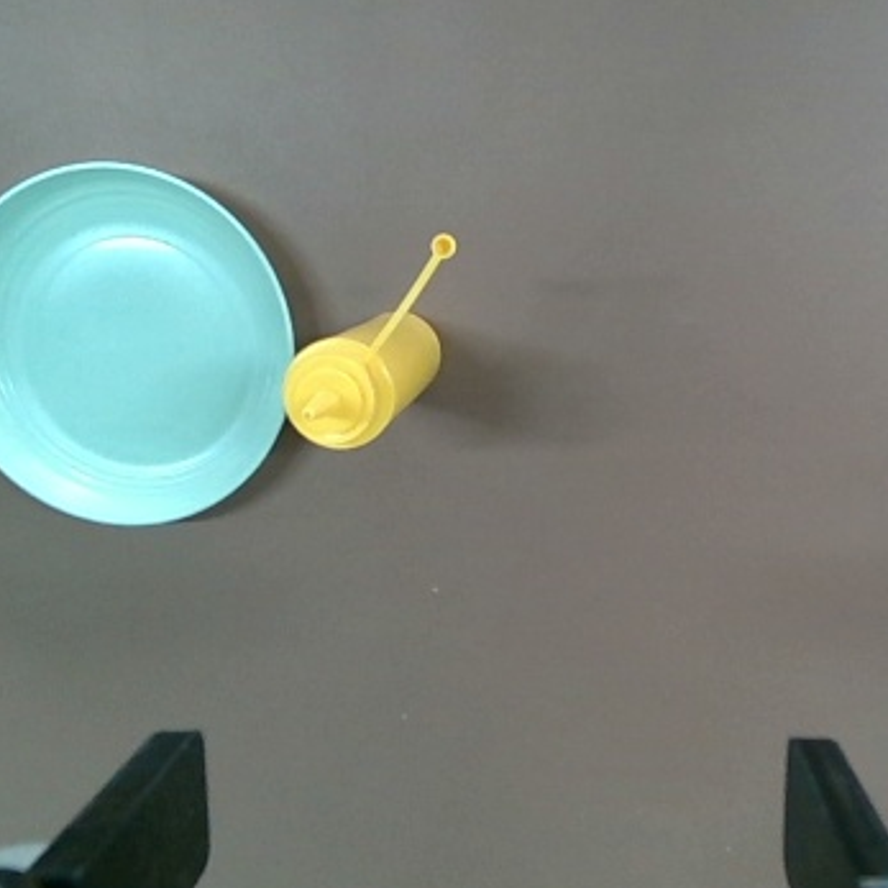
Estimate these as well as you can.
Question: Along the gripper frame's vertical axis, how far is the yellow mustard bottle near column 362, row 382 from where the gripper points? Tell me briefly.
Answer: Offset is 38 millimeters up.

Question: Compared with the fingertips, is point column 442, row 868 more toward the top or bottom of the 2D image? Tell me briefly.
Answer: Point column 442, row 868 is closer to the bottom edge than the fingertips.

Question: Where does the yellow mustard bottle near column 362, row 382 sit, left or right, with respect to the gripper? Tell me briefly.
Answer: My answer: left.

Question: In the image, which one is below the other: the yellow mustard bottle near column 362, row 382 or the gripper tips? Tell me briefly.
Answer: The gripper tips appear below the yellow mustard bottle near column 362, row 382 in the image.

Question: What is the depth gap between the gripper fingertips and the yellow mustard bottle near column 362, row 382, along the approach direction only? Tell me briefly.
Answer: 250 millimeters forward.

